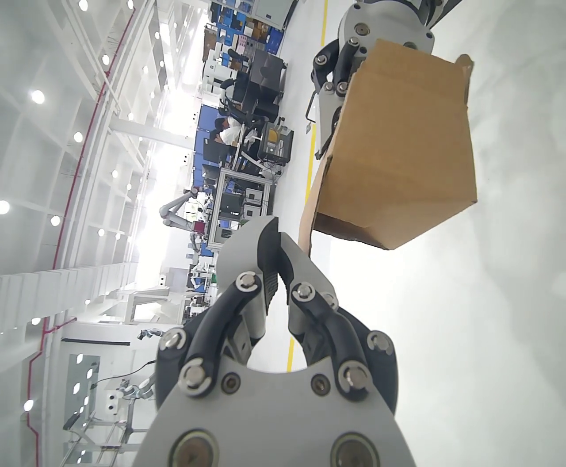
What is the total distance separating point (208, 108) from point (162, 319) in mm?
7779

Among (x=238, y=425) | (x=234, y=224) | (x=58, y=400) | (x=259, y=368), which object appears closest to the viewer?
(x=238, y=425)

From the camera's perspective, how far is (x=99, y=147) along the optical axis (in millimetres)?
6545

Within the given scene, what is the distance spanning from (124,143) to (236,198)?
275.85 inches

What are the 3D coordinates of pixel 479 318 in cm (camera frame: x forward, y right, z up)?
(24.8, 25.6, -10.4)

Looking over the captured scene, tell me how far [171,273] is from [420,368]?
8952 millimetres

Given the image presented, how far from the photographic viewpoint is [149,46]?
7543 millimetres

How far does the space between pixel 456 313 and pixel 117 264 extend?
9907 millimetres

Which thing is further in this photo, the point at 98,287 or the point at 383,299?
the point at 98,287

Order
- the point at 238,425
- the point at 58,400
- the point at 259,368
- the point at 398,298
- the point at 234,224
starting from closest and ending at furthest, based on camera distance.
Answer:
the point at 238,425
the point at 398,298
the point at 259,368
the point at 234,224
the point at 58,400

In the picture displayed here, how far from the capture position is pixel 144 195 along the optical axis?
8.222 m

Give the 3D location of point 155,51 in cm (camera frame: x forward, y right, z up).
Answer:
(800.8, -489.0, 745.0)

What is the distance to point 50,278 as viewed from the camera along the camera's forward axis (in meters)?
5.156

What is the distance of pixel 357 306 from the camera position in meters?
0.454

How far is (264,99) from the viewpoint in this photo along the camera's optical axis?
3928 mm

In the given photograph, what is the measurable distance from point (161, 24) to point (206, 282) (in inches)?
392.48

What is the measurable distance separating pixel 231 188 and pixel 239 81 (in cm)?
197.8

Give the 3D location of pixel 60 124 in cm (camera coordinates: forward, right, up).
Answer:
(552.7, -618.2, 319.9)

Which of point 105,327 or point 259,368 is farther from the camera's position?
point 105,327

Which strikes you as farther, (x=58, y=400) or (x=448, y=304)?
(x=58, y=400)

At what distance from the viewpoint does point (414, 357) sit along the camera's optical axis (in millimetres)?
319

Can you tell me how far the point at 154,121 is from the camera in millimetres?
8267

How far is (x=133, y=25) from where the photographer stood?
6486 mm
